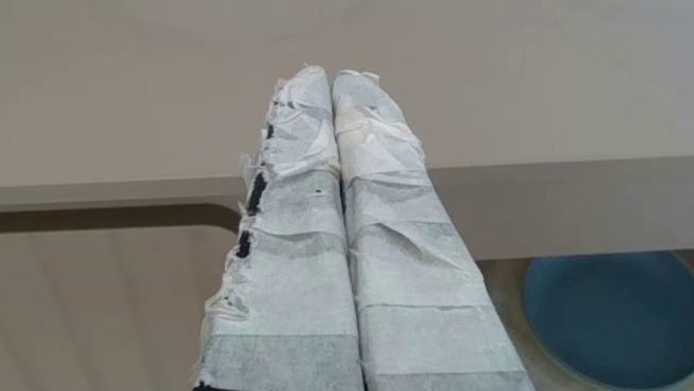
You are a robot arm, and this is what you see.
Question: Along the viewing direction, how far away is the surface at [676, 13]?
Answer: 0.479 m

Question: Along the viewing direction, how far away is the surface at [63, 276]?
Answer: 0.395 m

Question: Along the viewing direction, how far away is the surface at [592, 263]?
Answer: 0.848 m

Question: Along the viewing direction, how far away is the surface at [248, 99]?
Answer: 0.393 m

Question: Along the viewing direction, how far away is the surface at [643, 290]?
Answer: 0.824 m

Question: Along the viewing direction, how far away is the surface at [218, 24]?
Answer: 0.441 m

